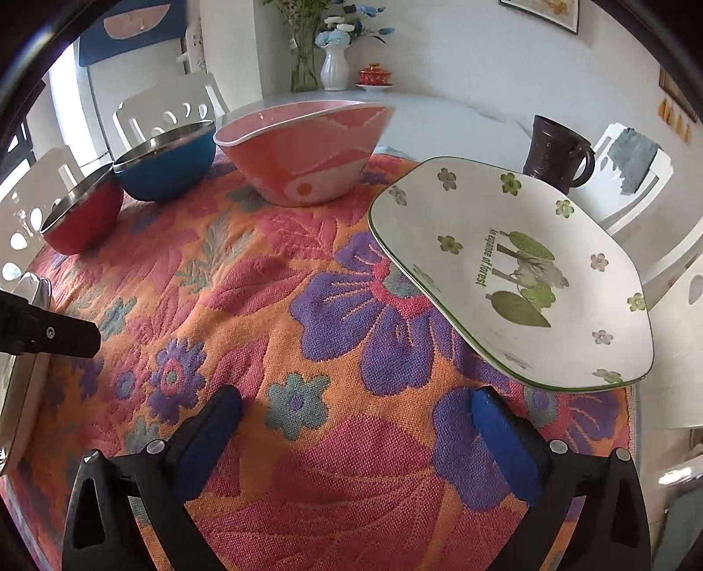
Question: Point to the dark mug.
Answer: (558,154)

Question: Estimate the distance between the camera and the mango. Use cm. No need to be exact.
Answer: no mango in this image

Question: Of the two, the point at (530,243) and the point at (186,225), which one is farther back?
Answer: the point at (186,225)

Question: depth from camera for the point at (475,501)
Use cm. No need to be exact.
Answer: 8 cm

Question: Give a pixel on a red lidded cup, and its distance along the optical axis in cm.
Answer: (374,77), 59 cm

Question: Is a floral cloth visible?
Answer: yes

